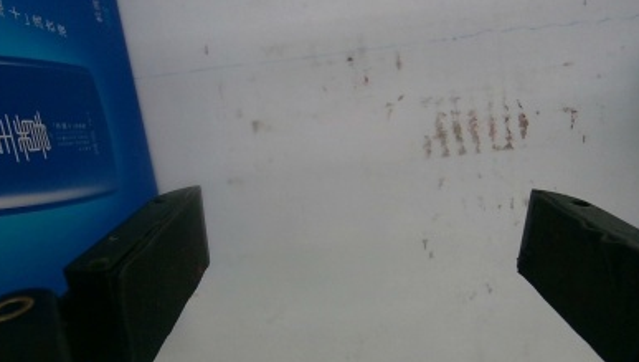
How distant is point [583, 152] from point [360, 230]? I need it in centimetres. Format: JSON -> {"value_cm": 16.3}
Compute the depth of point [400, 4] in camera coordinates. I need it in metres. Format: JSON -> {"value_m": 0.228}
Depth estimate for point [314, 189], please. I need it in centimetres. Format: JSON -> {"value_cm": 25.0}
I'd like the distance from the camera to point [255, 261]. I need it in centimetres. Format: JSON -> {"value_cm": 26.0}
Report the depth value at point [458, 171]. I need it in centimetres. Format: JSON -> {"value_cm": 24.6}
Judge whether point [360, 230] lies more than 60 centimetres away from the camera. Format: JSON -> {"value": false}
